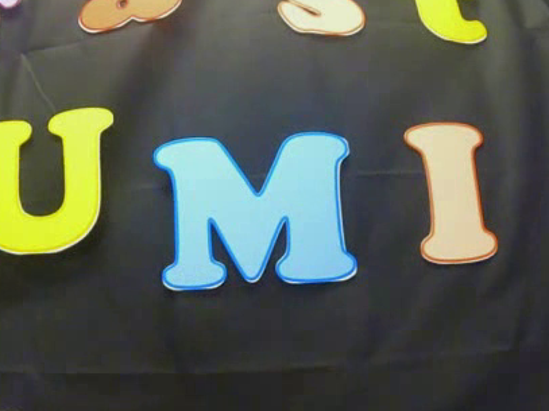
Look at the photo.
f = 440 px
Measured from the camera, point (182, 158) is 756 millimeters away.
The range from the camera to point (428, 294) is 725 millimeters.
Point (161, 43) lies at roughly 804 millimeters from the camera.
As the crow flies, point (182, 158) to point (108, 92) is 221 millimeters.
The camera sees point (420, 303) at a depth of 721 millimeters.
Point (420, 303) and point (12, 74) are 954 millimeters apart.
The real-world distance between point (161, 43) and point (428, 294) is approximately 733 millimeters.
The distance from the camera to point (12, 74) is 769 millimeters.
